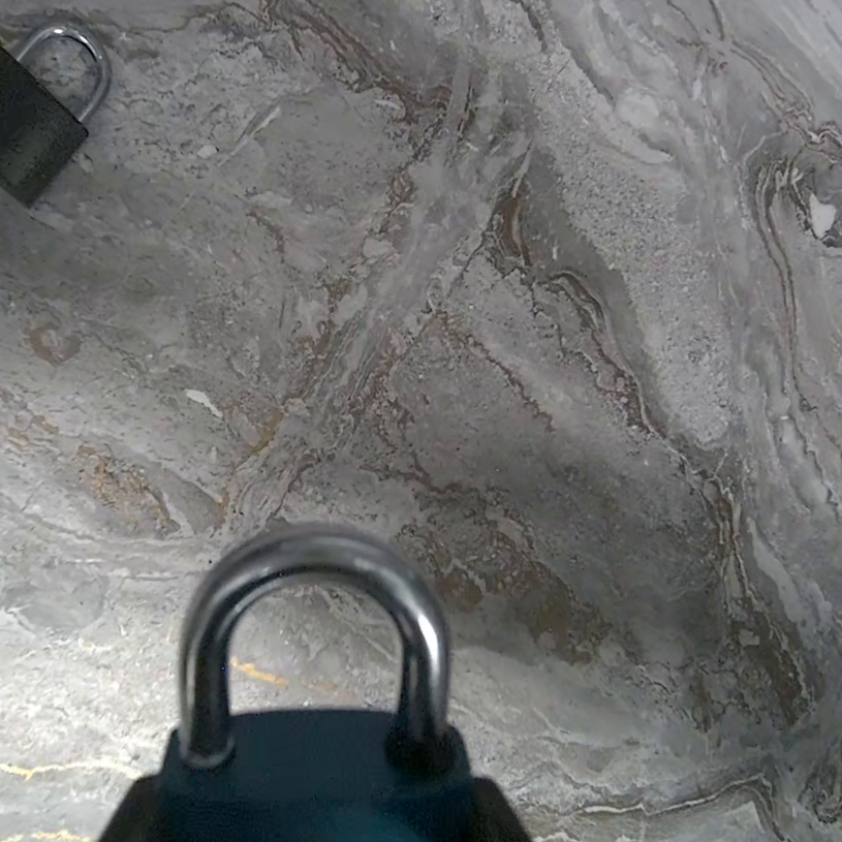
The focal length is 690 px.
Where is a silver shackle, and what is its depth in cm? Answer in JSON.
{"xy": [312, 553], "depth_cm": 7.7}
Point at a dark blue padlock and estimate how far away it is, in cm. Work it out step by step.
Pixel: (312, 803)
Edge pixels: (162, 770), (469, 776)
Size in the image = sqrt((469 - 162)^2 + (776 - 770)^2) = 307 px
Real size: about 3.7 cm
Distance = focal length * real size / size in the image = 690 * 3.7 / 307 = 8.3 cm
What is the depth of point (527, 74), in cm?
28.0
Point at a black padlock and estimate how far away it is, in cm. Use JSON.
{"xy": [2, 118], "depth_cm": 19.9}
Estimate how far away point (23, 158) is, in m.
0.20
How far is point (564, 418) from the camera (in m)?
0.30
